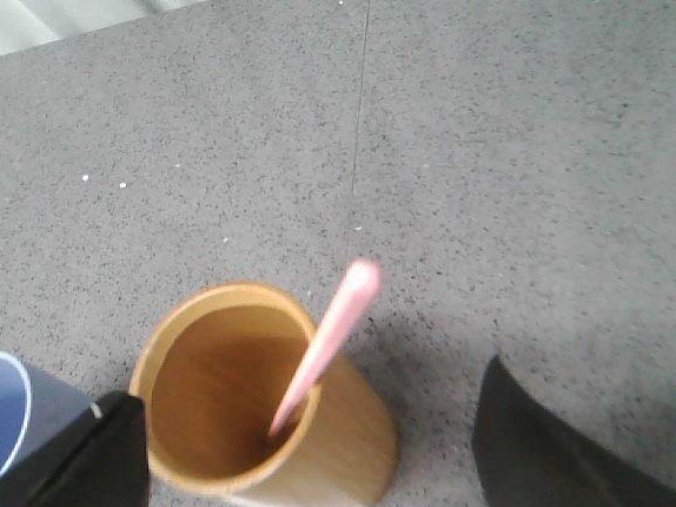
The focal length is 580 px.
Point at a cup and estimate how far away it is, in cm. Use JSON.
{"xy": [217, 364], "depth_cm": 27.0}
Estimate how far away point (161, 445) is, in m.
0.224
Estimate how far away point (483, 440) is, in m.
0.110
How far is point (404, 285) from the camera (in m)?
0.357
